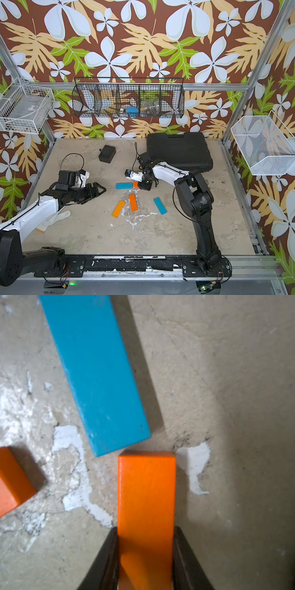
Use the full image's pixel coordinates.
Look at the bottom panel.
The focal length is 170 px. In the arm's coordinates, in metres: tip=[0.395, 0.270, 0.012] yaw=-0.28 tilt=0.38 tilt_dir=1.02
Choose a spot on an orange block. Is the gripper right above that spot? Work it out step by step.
Orange block: pixel (147, 493)
Where the gripper would land: (144, 536)
Error right in the picture ≈ -0.001 m
Error up in the picture ≈ 0.028 m
Picture right, in the arm's axes = (cos(yaw), sin(yaw)) = (cos(-0.28), sin(-0.28)) = (0.961, -0.276)
Picture up, in the arm's axes = (-sin(yaw), cos(yaw)) = (0.276, 0.961)
Move = error right × picture right + error up × picture up = -0.001 × (0.961, -0.276) + 0.028 × (0.276, 0.961) = (0.007, 0.027) m
Goal = tip + move = (0.395, 0.270) + (0.007, 0.027) = (0.402, 0.297) m
Distance to move = √(0.007² + 0.027²) = 0.028 m
Lined up (within 0.02 m)? 0.028 ≥ 0.02, so no
